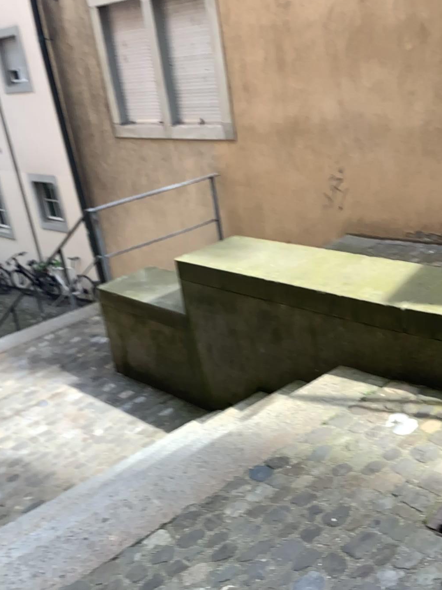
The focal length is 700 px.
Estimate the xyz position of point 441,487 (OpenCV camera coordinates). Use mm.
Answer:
(755, 660, 2369)

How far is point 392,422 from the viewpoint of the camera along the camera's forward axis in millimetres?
2782

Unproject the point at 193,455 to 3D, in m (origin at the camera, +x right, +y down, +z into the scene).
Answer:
(-0.12, 0.68, 2.96)

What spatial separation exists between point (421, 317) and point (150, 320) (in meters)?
2.10

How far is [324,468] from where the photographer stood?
257 centimetres

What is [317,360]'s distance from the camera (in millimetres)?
3455

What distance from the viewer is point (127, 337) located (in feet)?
15.9

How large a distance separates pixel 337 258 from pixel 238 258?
1.78ft

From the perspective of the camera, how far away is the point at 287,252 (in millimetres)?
3982

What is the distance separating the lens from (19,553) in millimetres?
2412

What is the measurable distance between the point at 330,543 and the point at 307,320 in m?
1.39

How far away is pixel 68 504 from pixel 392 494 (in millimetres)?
1404

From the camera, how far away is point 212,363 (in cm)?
410

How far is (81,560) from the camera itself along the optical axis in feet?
7.60

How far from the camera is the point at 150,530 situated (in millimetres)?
2396

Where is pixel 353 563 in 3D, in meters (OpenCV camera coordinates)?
(0.40, 0.81, 2.09)
